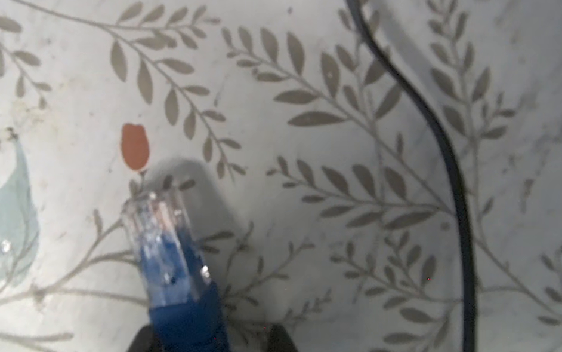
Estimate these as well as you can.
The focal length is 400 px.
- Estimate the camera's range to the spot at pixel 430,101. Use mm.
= 96
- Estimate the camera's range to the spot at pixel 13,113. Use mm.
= 76
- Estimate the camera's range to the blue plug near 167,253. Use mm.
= 84
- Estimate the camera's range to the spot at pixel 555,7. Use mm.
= 96
